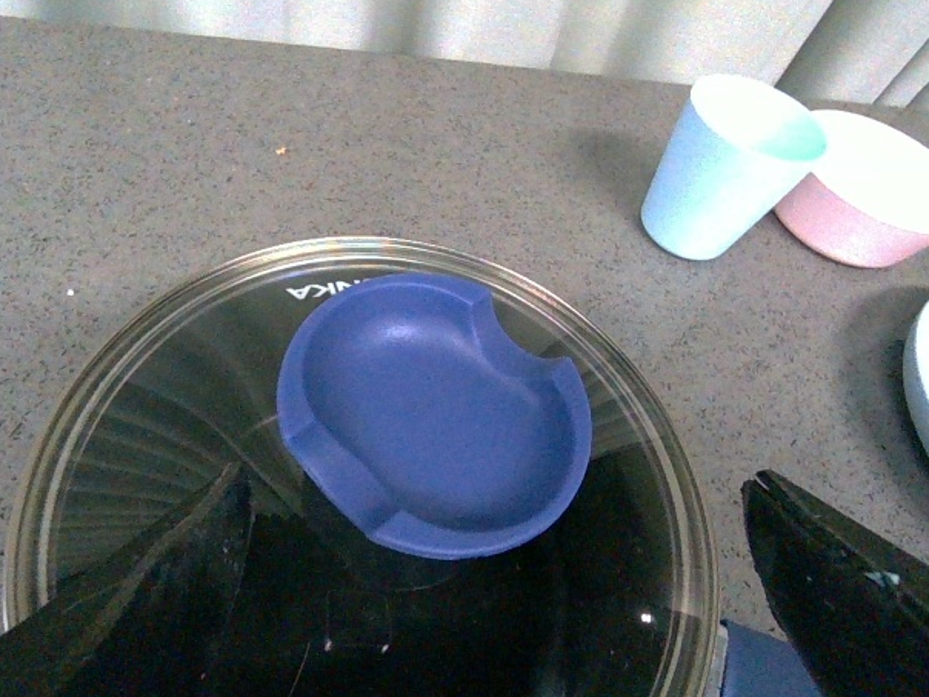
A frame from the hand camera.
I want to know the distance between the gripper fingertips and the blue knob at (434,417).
0.9 inches
